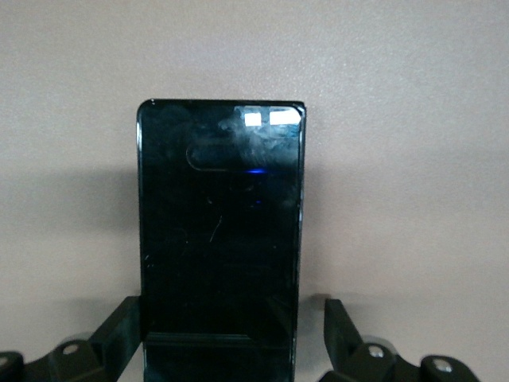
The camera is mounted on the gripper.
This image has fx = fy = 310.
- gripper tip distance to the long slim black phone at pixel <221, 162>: 8.3 centimetres
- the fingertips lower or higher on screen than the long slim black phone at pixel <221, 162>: lower
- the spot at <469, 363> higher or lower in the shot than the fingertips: lower
